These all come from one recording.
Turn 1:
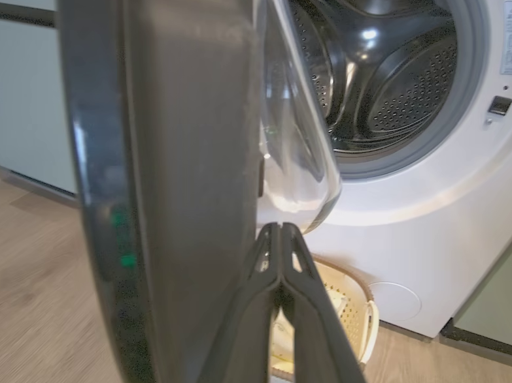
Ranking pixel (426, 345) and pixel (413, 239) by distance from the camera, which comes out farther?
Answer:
pixel (426, 345)
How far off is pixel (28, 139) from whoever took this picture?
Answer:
around 77.8 cm
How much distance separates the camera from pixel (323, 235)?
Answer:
around 58.5 cm
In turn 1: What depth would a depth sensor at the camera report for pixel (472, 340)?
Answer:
around 60.0 cm
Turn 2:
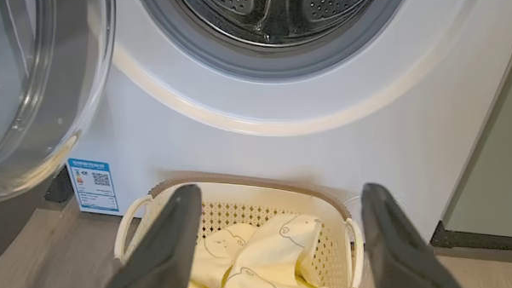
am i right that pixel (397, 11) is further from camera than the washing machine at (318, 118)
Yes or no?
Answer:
no
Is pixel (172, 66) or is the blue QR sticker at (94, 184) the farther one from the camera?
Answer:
the blue QR sticker at (94, 184)
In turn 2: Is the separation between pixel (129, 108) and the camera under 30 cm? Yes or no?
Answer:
no
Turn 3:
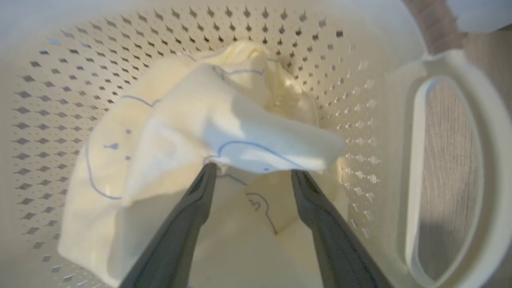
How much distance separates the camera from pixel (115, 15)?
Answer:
around 13.6 cm
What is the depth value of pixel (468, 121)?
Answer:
around 24.2 cm
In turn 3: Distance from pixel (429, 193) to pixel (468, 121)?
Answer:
around 11.0 cm
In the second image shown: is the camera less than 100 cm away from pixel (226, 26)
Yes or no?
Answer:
yes
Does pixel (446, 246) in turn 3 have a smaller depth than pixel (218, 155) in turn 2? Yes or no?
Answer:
yes
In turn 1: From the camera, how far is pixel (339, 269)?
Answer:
around 59.1 cm
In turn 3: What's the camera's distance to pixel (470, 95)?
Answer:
around 23.6 cm
